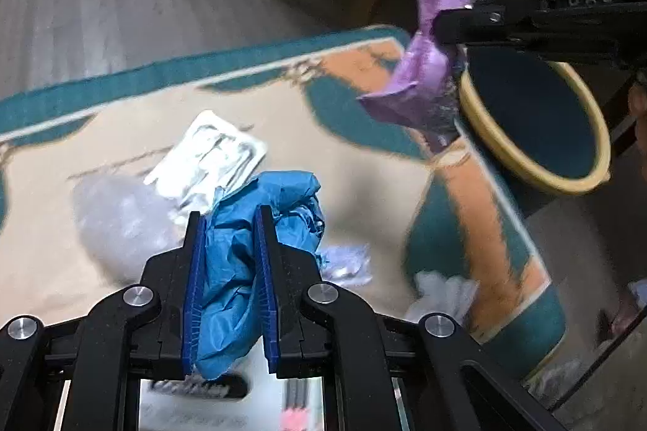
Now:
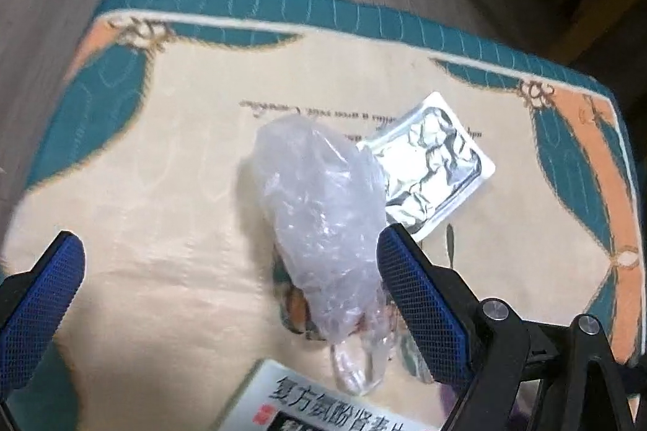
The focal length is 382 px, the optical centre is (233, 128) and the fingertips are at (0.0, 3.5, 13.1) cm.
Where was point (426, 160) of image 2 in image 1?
[201, 166]
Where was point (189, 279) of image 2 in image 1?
[71, 301]
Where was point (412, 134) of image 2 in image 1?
[186, 151]
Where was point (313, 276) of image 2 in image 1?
[125, 268]
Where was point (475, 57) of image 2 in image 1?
[236, 68]
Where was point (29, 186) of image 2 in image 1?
out of view
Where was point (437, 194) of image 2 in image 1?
[216, 186]
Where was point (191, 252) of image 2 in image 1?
[66, 284]
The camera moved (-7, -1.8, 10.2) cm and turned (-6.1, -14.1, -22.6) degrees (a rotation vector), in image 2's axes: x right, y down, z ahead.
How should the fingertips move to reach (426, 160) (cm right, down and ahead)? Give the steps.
In image 1: (201, 166)
Lens distortion: too large to triangulate
Depth by eye ~ 20.9 cm
Right of the camera ~ 11.6 cm
Down from the camera ~ 1.9 cm
From the fingertips = (right, down, depth) - fingertips = (11.6, 1.9, 20.9) - (0.0, 3.5, 13.1) = (11.6, -1.6, 7.8) cm
Between the fingers? no
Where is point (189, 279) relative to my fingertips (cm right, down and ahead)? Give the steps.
In image 1: (71, 301)
Lens distortion: too large to triangulate
Depth by eye ~ 18.1 cm
Right of the camera ~ -2.2 cm
Down from the camera ~ 7.6 cm
From the fingertips = (right, down, depth) - fingertips = (-2.2, 7.6, 18.1) - (0.0, 3.5, 13.1) = (-2.2, 4.1, 5.0) cm
Between the fingers? no
